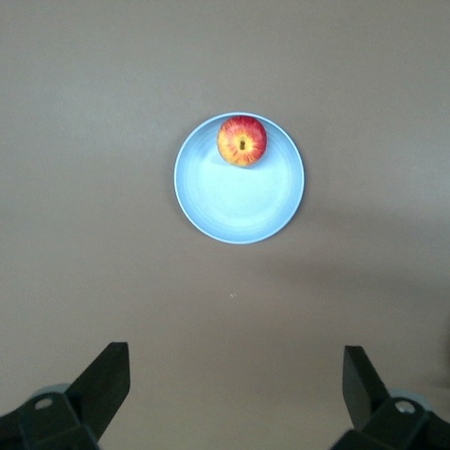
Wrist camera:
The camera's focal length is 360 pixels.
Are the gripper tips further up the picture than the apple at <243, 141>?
no
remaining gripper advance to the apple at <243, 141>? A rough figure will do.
36 centimeters
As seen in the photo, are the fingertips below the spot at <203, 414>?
no
